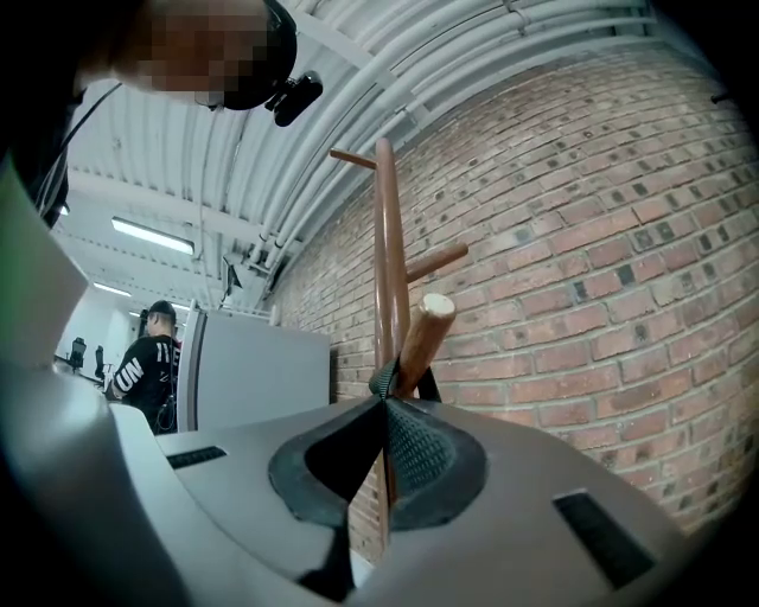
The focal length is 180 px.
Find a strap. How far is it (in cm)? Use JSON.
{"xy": [384, 382], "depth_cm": 10.8}
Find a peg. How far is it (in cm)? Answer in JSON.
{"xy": [422, 331], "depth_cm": 9.2}
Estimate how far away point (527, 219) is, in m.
0.352
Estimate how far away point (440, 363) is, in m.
0.446
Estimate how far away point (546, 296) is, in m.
0.300
